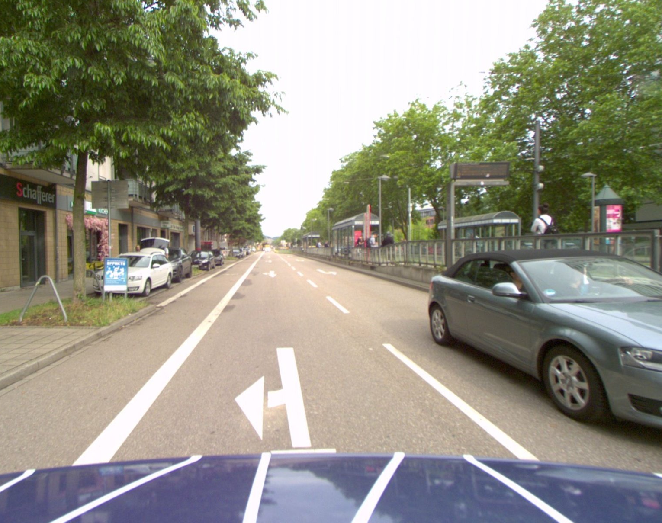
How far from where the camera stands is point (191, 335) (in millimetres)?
7469

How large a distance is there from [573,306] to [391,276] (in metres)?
12.6

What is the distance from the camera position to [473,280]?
19.4 feet

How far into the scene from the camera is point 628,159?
1204 inches

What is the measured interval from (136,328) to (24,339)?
2.13 metres

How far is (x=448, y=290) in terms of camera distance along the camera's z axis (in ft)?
19.5

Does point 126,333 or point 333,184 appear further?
point 333,184

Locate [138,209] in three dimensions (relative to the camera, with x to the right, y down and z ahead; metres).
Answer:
(-13.22, -3.53, 24.99)

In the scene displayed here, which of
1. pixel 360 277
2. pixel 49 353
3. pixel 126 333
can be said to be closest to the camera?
pixel 49 353

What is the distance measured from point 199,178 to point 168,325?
16188 millimetres

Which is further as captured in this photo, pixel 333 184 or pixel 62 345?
pixel 333 184

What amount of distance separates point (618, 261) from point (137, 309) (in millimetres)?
9924

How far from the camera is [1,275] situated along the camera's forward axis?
11514 mm

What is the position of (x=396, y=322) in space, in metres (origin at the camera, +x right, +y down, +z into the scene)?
(1.32, 1.29, 8.78)

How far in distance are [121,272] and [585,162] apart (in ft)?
111

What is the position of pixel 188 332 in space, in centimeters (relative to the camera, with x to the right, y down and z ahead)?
(-298, 146, 779)

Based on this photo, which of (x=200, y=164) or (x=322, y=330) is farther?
(x=200, y=164)

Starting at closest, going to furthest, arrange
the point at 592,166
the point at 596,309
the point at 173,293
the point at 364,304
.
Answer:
1. the point at 596,309
2. the point at 364,304
3. the point at 173,293
4. the point at 592,166

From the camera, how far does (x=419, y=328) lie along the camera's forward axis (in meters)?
8.09

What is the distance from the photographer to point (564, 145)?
113 feet

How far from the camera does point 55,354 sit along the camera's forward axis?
5.59 m

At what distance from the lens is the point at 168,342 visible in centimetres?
691

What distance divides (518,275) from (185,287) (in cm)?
1485
